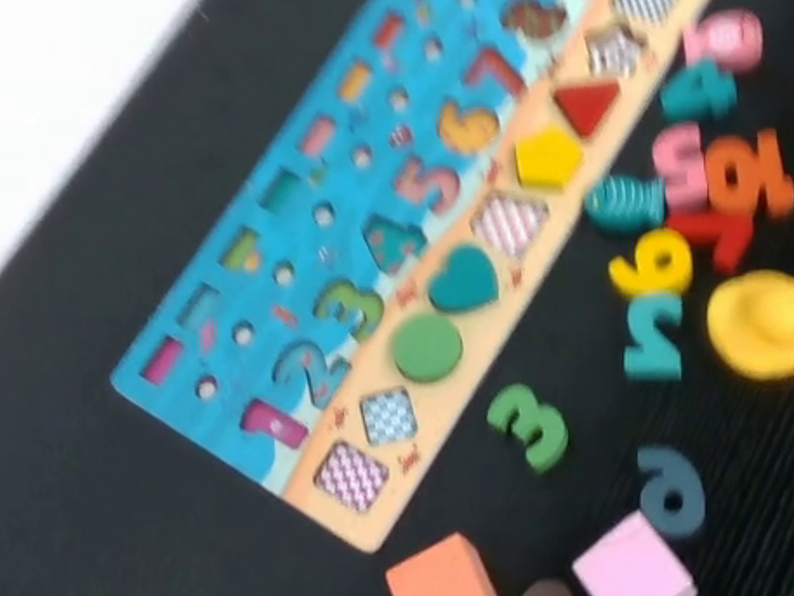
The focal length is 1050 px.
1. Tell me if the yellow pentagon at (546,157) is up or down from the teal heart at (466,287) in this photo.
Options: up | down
up
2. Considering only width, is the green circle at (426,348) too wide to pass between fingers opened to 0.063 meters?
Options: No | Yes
No
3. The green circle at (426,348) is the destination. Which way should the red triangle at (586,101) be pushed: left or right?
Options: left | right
left
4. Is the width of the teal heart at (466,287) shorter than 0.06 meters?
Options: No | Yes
Yes
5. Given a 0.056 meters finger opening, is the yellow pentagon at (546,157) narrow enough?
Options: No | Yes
Yes
